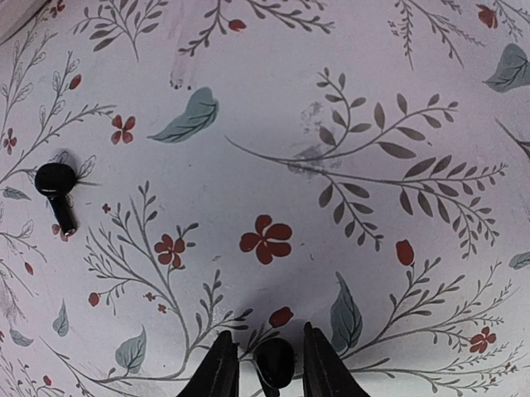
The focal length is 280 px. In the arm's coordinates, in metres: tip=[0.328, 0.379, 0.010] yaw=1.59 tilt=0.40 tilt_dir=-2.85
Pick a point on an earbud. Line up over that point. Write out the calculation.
Earbud: at (55, 178)
Where the gripper would land: (270, 340)
Gap right in the picture ≈ -0.084 m
Gap up in the picture ≈ 0.062 m
Picture right, in the arm's axes = (cos(yaw), sin(yaw)) = (cos(1.59), sin(1.59)) = (-0.019, 1.000)
Picture up, in the arm's axes = (-sin(yaw), cos(yaw)) = (-1.000, -0.019)
Move = gap right × picture right + gap up × picture up = -0.084 × (-0.019, 1.000) + 0.062 × (-1.000, -0.019) = (-0.060, -0.085) m
Goal = tip + move = (0.328, 0.379) + (-0.060, -0.085) = (0.268, 0.294) m
Length of the move = √((-0.060)² + (-0.085)²) = 0.104 m
Lined up already (within 0.02 m)? 0.104 ≥ 0.02, so no
